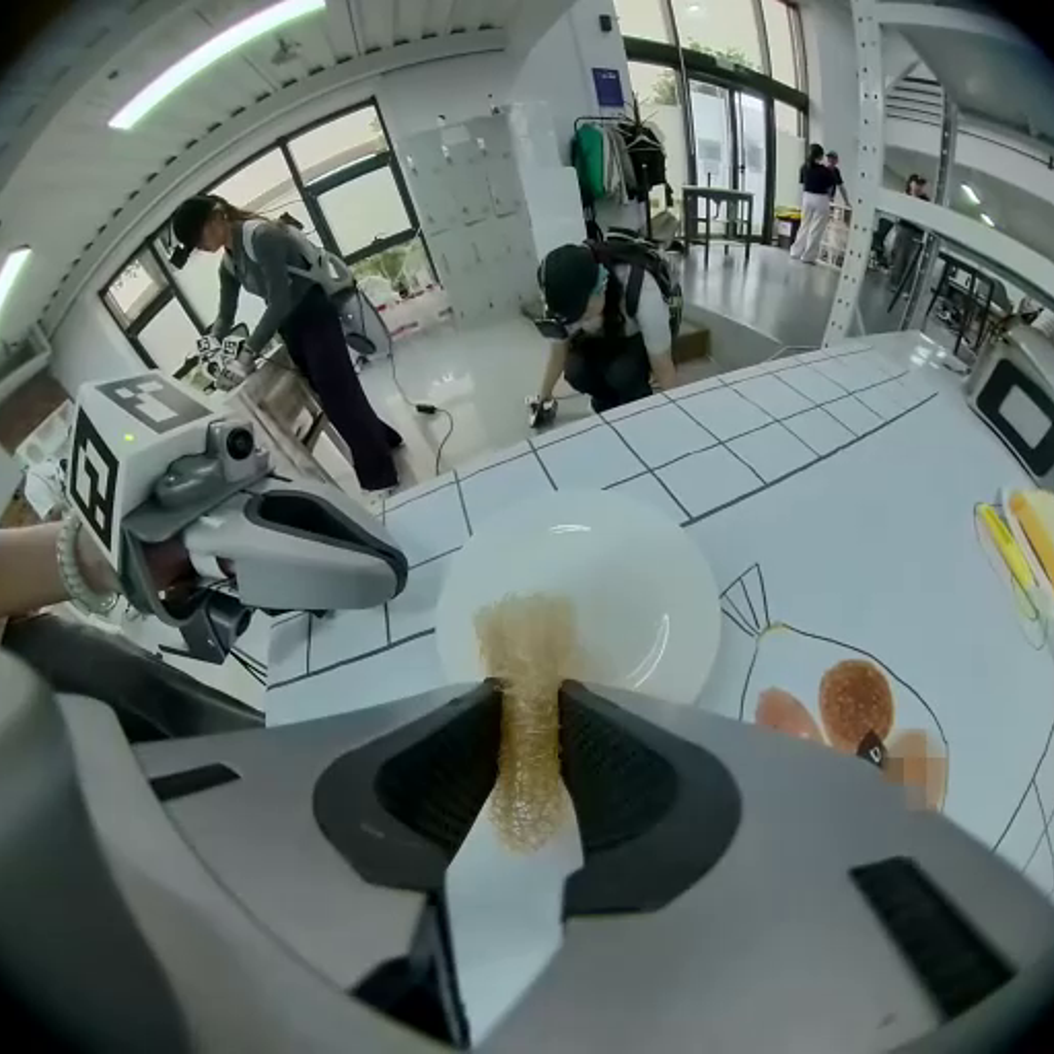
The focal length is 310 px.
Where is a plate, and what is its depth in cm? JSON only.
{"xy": [587, 585], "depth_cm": 17.4}
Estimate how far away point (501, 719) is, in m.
0.097
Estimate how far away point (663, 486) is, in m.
0.205
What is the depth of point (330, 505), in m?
0.155
